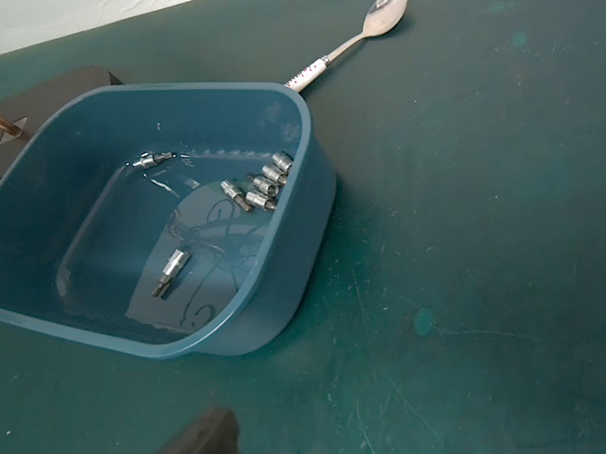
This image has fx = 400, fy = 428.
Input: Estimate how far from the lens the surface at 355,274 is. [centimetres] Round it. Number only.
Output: 27
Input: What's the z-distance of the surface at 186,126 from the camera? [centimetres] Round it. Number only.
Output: 36
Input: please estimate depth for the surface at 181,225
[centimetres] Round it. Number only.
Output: 36
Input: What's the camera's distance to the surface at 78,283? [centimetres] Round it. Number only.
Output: 38
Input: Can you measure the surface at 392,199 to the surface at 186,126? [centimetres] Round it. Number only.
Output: 18
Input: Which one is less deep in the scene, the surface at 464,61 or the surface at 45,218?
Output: surface at 464,61
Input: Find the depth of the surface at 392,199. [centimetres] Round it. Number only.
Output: 28
